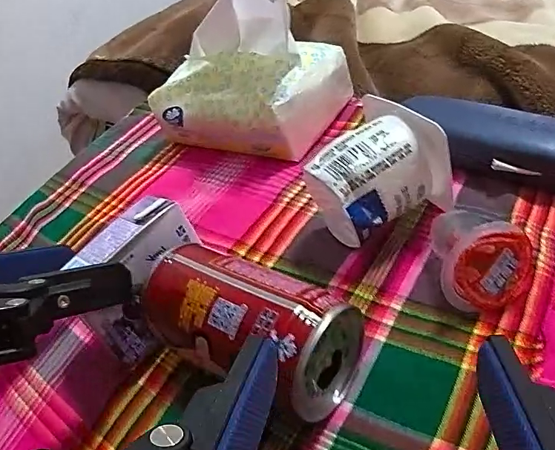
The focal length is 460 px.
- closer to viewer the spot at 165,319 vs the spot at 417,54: the spot at 165,319
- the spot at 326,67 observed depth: 31.8 cm
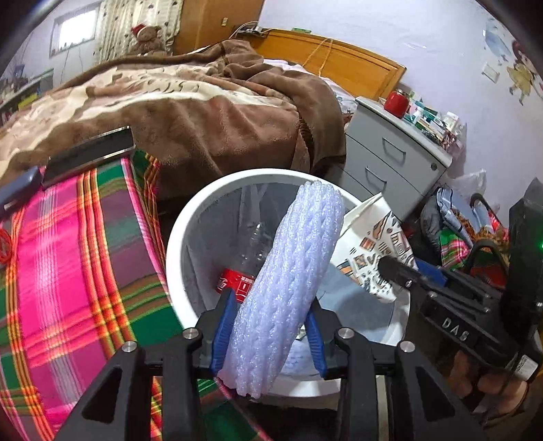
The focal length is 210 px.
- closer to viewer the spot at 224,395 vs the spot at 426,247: the spot at 224,395
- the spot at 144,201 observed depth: 20.9 cm
